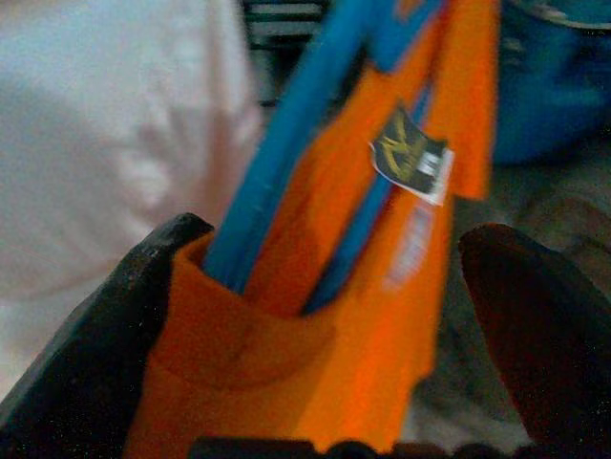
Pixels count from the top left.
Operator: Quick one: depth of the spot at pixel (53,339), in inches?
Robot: 2.4 in.
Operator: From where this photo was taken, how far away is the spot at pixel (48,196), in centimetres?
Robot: Somewhere near 21.9 cm.
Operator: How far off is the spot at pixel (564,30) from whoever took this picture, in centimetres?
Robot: The camera is 38.4 cm from the spot at pixel (564,30).
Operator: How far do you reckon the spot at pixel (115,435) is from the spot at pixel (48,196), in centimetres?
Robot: ~20.2 cm
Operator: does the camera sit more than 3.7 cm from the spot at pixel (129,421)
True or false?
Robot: True.
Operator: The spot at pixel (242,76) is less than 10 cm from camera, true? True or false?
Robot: False.
